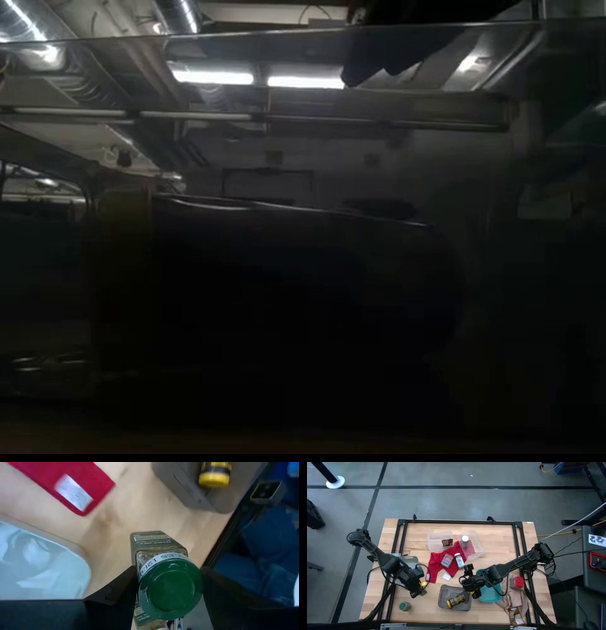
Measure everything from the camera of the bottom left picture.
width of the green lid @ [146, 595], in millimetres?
42
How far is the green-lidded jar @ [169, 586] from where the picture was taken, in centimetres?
9.1
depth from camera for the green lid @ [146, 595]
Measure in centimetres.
9.0
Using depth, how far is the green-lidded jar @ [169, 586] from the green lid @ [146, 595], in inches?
0.6
